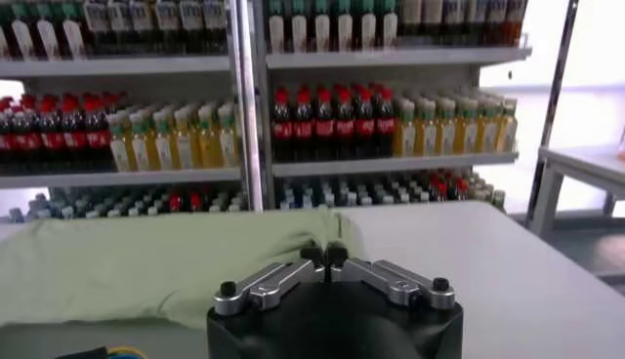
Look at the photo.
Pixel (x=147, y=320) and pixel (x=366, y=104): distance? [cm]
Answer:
91.9
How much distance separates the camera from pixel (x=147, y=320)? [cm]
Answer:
34.7
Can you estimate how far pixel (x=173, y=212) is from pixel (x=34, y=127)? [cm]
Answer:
50.7
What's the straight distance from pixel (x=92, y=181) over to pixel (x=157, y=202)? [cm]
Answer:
22.1
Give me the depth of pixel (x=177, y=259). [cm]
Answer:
45.3
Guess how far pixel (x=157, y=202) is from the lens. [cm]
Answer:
121.6
